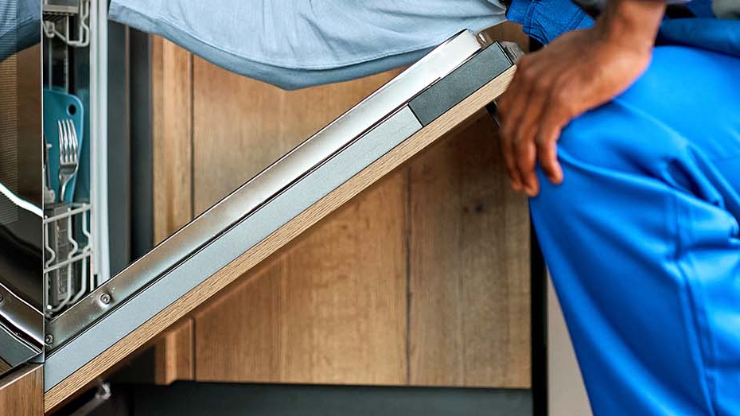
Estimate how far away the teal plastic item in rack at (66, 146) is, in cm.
173.3
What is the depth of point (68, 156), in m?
1.745
